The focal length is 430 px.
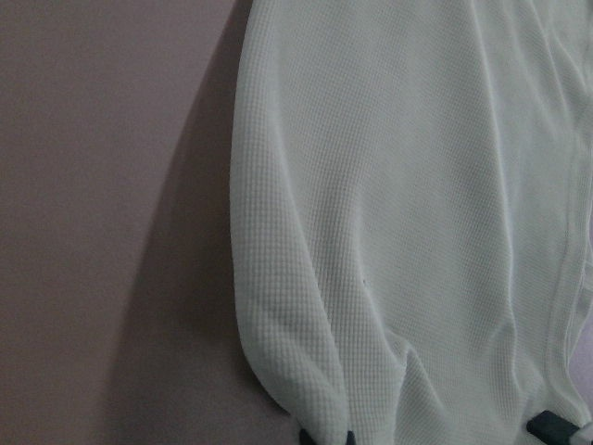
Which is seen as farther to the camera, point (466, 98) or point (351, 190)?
point (466, 98)

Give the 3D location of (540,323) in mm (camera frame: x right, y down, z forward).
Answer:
(180, 72, 317)

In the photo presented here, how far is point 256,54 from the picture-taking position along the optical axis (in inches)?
8.00

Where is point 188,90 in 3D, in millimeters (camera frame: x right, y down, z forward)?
(-48, -60, 191)

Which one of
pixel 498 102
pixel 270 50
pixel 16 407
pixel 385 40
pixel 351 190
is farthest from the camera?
pixel 498 102

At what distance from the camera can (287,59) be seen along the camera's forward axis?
216mm

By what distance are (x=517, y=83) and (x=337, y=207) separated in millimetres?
194

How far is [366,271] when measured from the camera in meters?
0.232

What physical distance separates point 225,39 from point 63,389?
163mm

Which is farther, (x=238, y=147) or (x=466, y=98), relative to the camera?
(x=466, y=98)

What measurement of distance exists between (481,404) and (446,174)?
5.82 inches

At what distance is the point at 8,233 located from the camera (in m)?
0.154

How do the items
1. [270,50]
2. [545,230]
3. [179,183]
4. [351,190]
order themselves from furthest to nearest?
[545,230], [351,190], [270,50], [179,183]

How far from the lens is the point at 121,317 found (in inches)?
6.74

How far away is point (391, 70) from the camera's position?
25.2 cm

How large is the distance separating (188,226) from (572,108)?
1.101 feet

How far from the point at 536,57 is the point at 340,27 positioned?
0.626 feet

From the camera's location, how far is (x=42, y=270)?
15.8 centimetres

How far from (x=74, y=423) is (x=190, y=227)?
3.39 inches

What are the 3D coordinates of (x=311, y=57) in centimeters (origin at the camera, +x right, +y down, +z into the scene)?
(0.8, -8.7, 22.4)

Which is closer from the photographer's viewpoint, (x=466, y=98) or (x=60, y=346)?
(x=60, y=346)

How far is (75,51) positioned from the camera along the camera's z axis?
0.168 m

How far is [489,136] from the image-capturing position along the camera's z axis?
0.935ft
